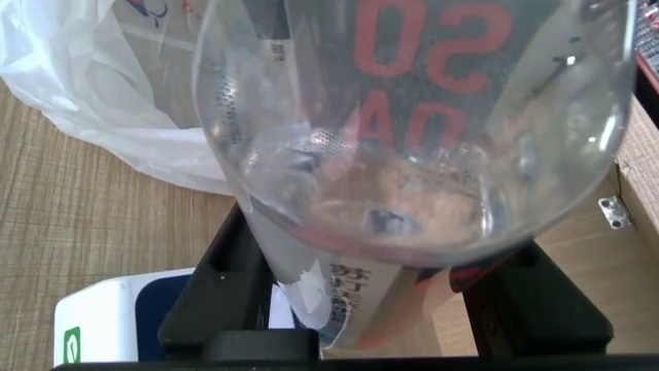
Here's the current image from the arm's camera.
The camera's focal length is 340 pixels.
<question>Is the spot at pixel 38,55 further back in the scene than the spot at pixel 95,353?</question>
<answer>Yep.</answer>
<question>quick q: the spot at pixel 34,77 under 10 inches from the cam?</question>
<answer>Yep.</answer>
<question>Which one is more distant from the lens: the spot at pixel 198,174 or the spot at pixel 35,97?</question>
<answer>The spot at pixel 198,174.</answer>
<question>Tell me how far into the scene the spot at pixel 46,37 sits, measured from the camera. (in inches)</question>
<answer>7.1 inches.</answer>
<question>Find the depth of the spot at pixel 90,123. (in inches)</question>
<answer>7.4 inches.</answer>
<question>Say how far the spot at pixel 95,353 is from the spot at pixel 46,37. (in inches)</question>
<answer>6.6 inches.</answer>
